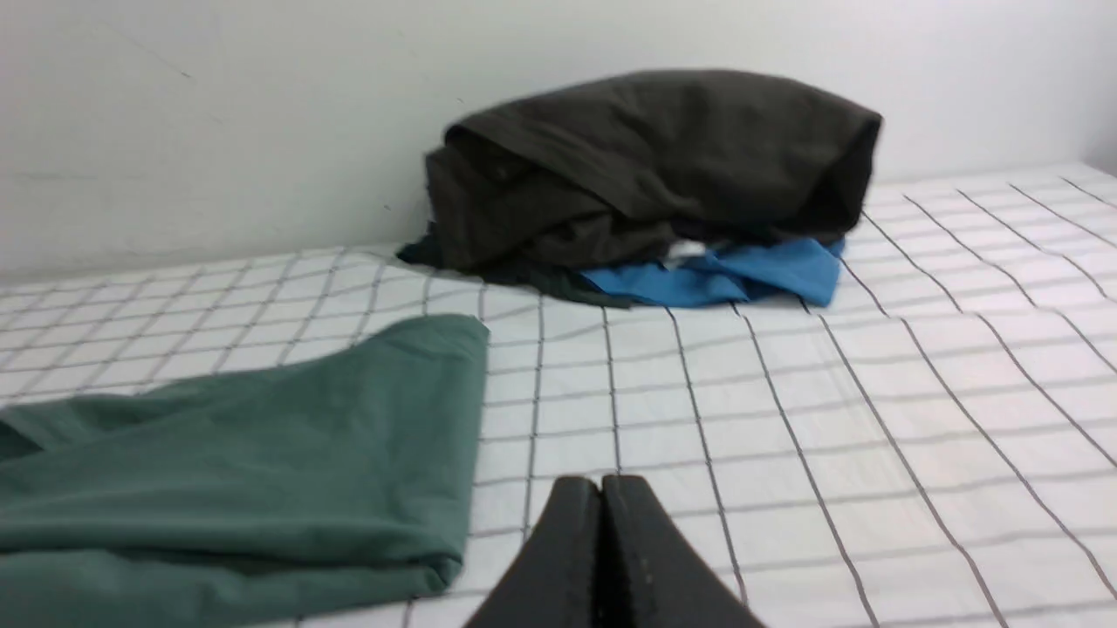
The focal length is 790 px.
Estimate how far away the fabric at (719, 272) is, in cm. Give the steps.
Actual size ≈ 19.2 cm
Edge pixels: (583, 274), (839, 272)
Size in pixels = √((839 - 583)² + (274 - 272)²) = 256 px
Distance from the camera = focal length × actual size / size in pixels = 790 × 19.2 / 256 = 59.2 cm
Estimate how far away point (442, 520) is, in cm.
37.3
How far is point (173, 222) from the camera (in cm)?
79.0
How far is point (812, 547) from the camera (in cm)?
35.9
